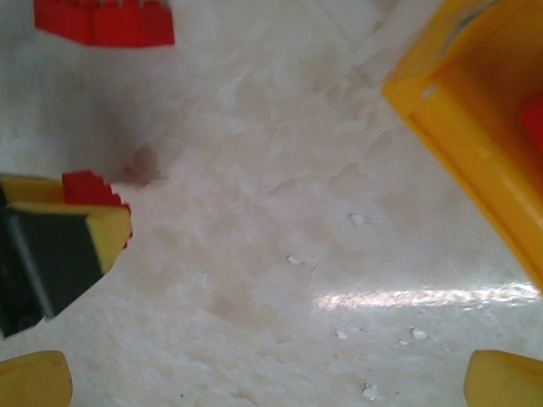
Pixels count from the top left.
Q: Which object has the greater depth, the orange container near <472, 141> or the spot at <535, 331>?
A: The spot at <535, 331>.
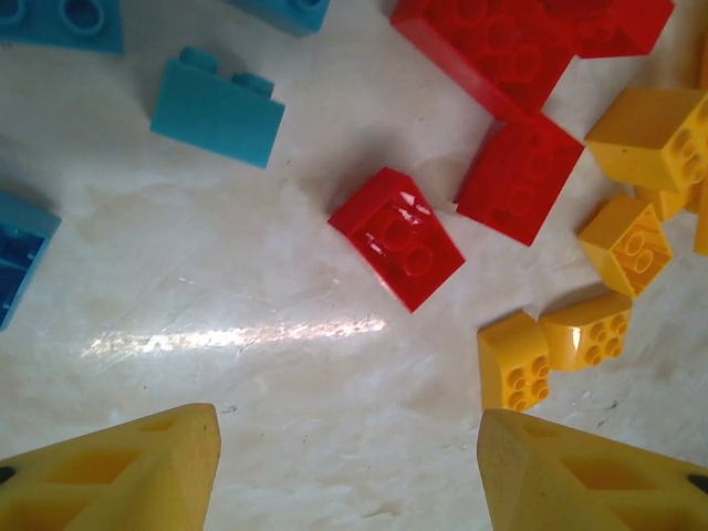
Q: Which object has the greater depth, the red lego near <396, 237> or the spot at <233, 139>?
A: The red lego near <396, 237>.
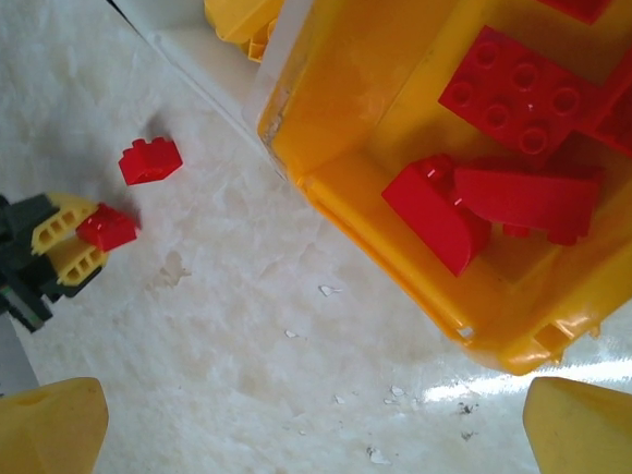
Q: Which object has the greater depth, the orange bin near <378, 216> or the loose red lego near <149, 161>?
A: The loose red lego.
